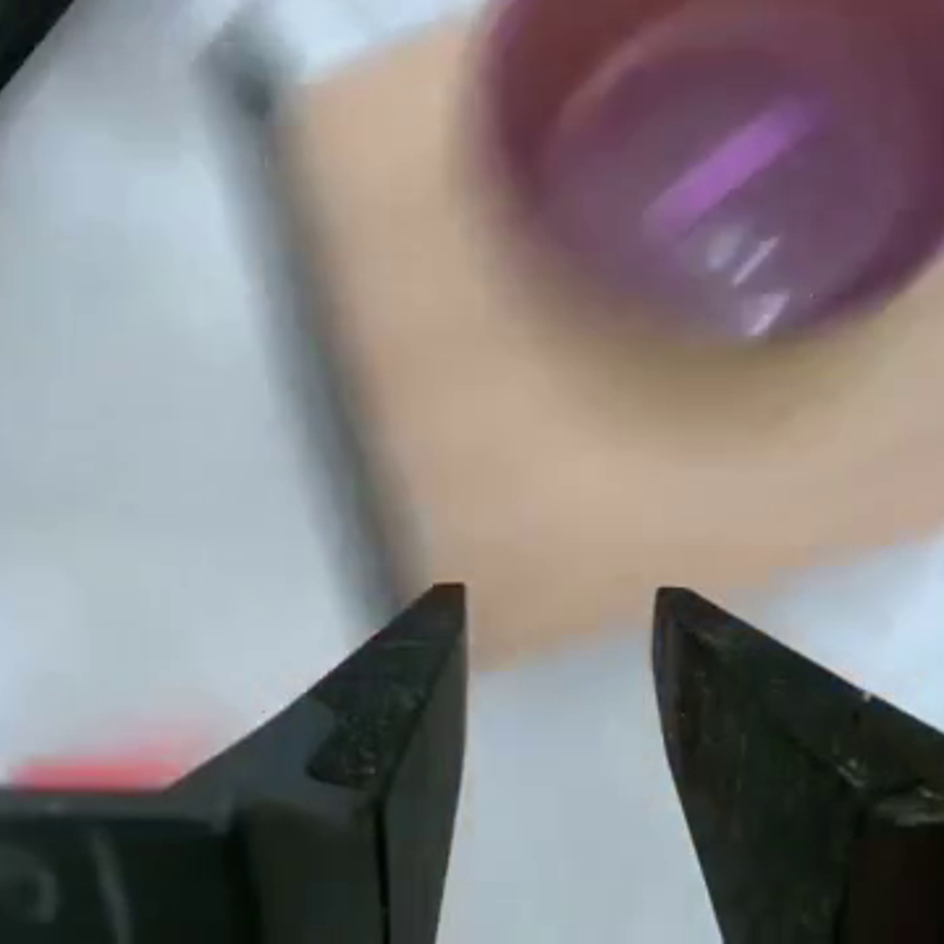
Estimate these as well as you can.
| jaws-to-red bowl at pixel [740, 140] translation (millimetres) | right: 56, up: 60, forward: 136 |
